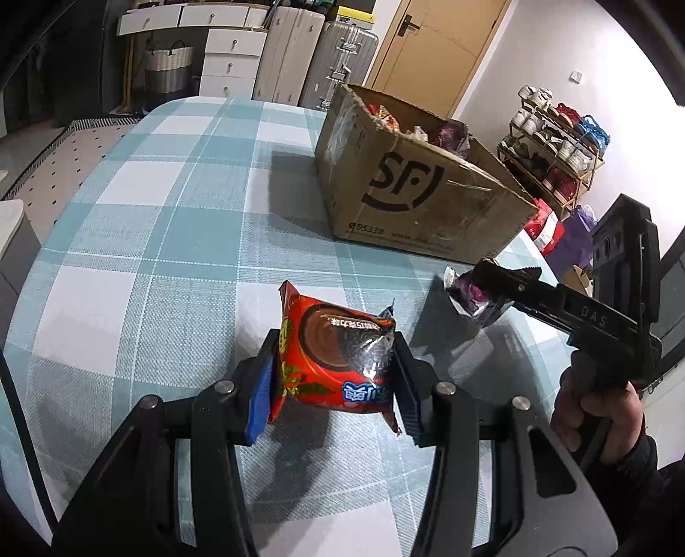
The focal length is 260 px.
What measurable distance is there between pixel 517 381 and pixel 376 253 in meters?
0.212

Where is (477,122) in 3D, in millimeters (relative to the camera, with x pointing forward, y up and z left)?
(2058, 1475, -1415)

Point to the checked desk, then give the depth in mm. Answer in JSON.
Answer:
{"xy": [180, 223], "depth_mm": 222}

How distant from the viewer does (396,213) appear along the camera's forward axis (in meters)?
0.228

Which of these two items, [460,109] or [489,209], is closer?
[489,209]

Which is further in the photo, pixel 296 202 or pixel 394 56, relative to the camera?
pixel 394 56

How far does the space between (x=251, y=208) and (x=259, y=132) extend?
210 mm

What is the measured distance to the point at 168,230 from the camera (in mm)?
212

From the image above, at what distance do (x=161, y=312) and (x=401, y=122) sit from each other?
0.361 metres

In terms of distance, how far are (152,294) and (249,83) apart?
1.871m

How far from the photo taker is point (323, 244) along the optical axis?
0.258 meters

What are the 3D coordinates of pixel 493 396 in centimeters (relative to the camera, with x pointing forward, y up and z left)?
(19.3, -11.8, -14.7)

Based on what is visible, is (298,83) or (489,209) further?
(298,83)

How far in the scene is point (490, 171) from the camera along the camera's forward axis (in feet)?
1.086

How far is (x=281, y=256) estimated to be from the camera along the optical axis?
0.236m

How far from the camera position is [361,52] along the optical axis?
53.34 inches

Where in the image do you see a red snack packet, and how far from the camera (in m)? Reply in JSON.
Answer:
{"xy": [332, 360], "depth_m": 0.095}

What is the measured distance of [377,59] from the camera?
1723mm

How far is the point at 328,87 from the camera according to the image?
154.3cm
